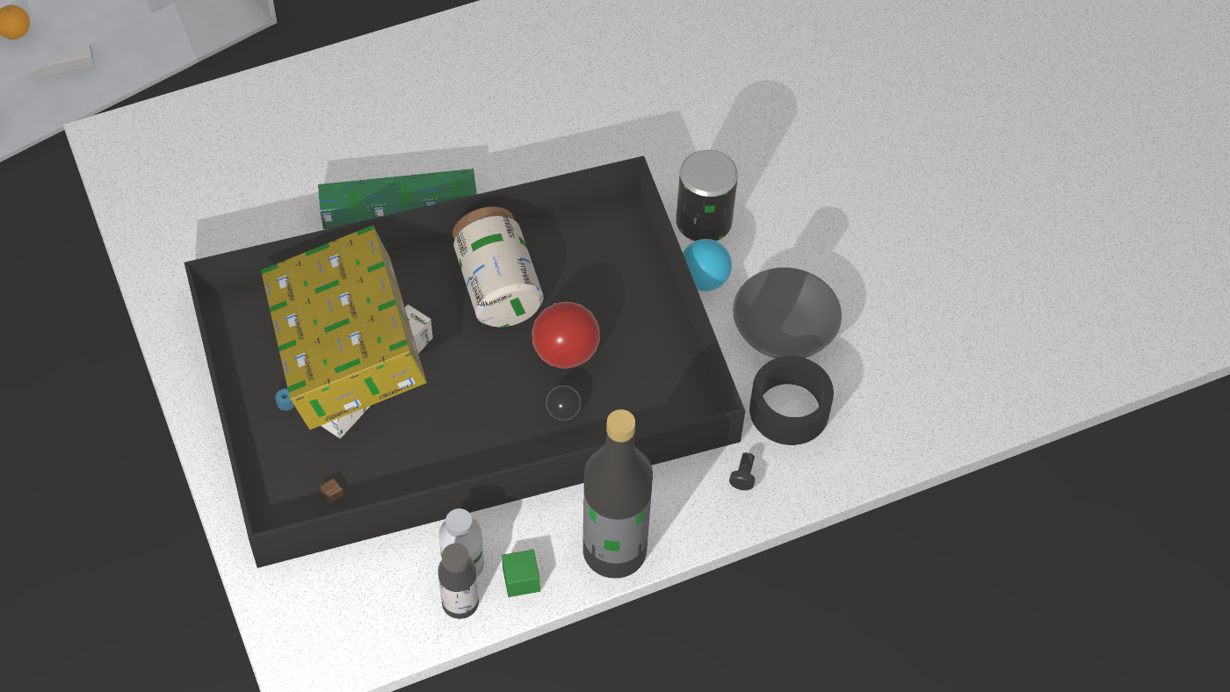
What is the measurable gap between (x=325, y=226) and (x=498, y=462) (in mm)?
418

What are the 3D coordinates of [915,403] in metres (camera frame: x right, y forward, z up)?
(0.373, 2.451, -0.072)

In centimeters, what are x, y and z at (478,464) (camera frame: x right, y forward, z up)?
(-16.5, 238.8, -14.4)

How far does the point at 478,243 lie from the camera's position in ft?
8.075

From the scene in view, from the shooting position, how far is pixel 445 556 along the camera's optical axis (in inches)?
86.21

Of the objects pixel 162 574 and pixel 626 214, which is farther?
pixel 162 574

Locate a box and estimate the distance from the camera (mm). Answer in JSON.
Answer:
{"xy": [342, 327], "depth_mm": 2344}

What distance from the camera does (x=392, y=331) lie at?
2319mm

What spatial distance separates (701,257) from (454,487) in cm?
44.7

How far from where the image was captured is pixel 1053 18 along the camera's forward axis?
279.6cm

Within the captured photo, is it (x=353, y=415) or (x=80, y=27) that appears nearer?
(x=353, y=415)

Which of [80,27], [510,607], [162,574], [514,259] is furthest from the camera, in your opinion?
[80,27]

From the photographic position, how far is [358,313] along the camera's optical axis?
2353 mm

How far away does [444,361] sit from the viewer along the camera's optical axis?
8.089ft

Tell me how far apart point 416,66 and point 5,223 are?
1225mm

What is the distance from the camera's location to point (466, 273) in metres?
2.466

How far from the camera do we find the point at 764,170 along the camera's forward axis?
2.640 meters

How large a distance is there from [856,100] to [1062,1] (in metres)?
0.360
